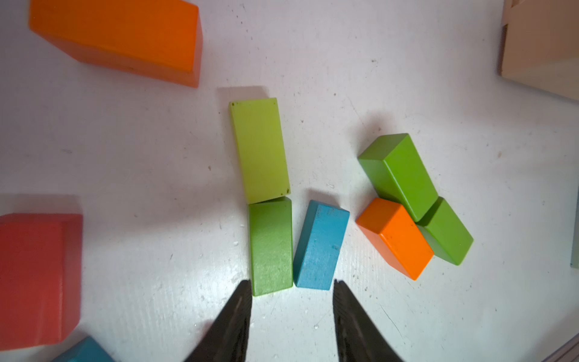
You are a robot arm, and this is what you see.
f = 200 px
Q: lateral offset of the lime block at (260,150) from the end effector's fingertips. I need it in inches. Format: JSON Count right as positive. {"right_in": -0.8}
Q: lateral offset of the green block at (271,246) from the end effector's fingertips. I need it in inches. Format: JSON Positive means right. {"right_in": -0.5}
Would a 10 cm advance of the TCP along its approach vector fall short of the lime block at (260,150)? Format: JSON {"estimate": false}
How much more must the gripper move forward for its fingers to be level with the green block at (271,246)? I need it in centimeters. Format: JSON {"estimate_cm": 4.2}
